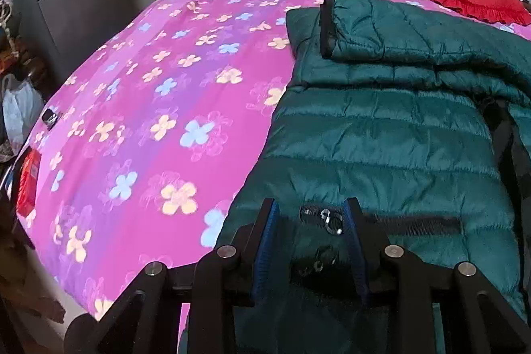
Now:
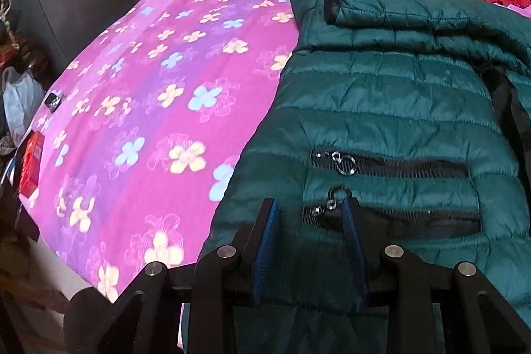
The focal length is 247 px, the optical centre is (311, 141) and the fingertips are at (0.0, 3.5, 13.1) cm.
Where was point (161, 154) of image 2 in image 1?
[153, 192]
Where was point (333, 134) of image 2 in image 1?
[324, 189]
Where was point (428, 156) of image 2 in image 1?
[421, 212]
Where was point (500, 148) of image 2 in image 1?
[496, 199]
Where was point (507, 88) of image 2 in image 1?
[508, 126]
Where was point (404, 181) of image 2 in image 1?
[394, 238]
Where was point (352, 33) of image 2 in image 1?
[348, 69]
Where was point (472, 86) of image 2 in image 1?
[472, 127]
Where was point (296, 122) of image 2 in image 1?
[286, 174]
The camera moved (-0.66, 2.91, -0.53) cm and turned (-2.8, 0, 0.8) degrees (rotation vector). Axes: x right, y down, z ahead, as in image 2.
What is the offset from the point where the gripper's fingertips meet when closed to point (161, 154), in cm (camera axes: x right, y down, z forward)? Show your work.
Match in image 1: (153, 192)
Lens distortion: too large to triangulate
Depth by eye ≈ 21.0 cm
Right of the camera ≈ -14.8 cm
Down from the camera ≈ 1.2 cm
From the fingertips = (right, down, depth) − fingertips = (-14.8, 1.2, 21.0) − (0.0, 3.5, 13.1) = (-14.8, -2.3, 7.9) cm
Between the fingers? no
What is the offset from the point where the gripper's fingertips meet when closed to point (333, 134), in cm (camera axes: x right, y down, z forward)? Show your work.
Match in image 1: (324, 189)
Lens distortion: small
Corrected for the turn = (324, 189) rotated by (2.8, 0, -0.8) degrees = (324, 176)
Parallax in y = 176 − 134 = 42 px
Pixels from centre = 176 − 141 = 35 px
Depth = (focal length × move down − pixels from centre × move ahead) ÷ parallax = (247 × 2.91 − 35 × (-0.53)) ÷ 42 = (718.77 − (-18.55)) ÷ 42 = 737.32 ÷ 42 = 17.6 cm
Right of the camera = (x − centre x) × depth ÷ focal length = (333 − 311) × 17.6 ÷ 247 = 1.6 cm
Down from the camera = (y − centre y) × depth ÷ focal length = (134 − 141) × 17.6 ÷ 247 = -0.5 cm
From the fingertips = (right, down, depth) − fingertips = (1.6, -0.5, 17.6) − (0.0, 3.5, 13.1) = (1.6, -4.0, 4.5) cm
Between the fingers? no
